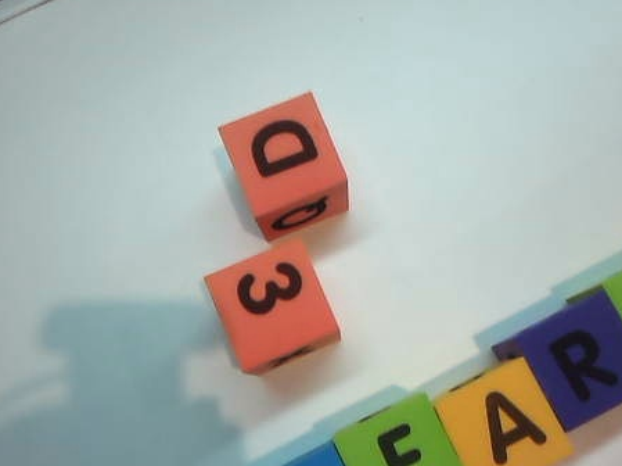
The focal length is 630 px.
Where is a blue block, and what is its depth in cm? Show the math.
Pixel: (585, 358)
Endpoints: (549, 318), (600, 412)
Apparent span = sqrt((600 - 549)**2 + (412 - 318)**2) = 107 px
True span ~ 5.0 cm
Distance = focal length * true span / apparent span = 630 * 5.0 / 107 = 29.4 cm
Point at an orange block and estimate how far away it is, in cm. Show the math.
Pixel: (270, 300)
Endpoints: (252, 258), (293, 356)
Apparent span = sqrt((293 - 252)**2 + (356 - 258)**2) = 106 px
True span ~ 5.2 cm
Distance = focal length * true span / apparent span = 630 * 5.2 / 106 = 30.9 cm
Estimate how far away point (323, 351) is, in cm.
34.8
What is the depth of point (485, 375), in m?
0.298
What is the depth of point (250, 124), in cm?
31.4
